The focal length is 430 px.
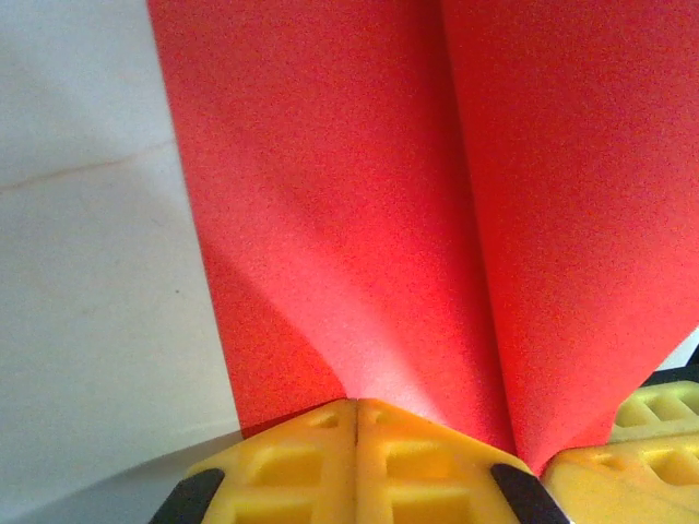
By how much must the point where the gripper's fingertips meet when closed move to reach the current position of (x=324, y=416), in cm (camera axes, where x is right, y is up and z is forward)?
(-0.6, 0.5, -1.2)

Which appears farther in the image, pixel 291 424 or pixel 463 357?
pixel 463 357

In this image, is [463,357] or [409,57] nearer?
[409,57]

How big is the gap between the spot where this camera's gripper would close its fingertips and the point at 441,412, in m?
0.023

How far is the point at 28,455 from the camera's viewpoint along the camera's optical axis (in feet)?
0.194

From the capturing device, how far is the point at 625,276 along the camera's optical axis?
8.8 centimetres

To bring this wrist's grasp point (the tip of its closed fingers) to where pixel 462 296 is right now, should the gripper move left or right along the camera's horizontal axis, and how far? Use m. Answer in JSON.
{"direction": "right", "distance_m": 0.023}

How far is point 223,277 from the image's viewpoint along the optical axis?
6.6 cm

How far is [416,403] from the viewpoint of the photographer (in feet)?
0.325

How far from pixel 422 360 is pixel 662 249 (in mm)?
53

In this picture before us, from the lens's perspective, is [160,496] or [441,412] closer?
[160,496]

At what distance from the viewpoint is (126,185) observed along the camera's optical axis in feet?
0.177

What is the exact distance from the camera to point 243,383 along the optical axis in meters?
0.074

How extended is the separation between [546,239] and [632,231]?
1.6 centimetres

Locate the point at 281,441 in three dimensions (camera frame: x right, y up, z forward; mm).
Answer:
(-12, -30, 72)

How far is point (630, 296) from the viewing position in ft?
0.293

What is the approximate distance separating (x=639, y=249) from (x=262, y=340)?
0.247ft

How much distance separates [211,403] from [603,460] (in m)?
0.107

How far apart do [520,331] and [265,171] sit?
2.72 inches

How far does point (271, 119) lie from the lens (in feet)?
0.201

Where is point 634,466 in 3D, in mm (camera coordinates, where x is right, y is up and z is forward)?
(75, -55, 113)

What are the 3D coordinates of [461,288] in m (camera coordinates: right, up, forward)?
(0.024, -0.006, 0.093)

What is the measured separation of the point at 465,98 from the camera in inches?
3.03

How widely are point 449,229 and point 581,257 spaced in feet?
0.092

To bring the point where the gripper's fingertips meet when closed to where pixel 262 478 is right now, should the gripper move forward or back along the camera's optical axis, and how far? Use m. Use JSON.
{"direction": "back", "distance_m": 0.026}
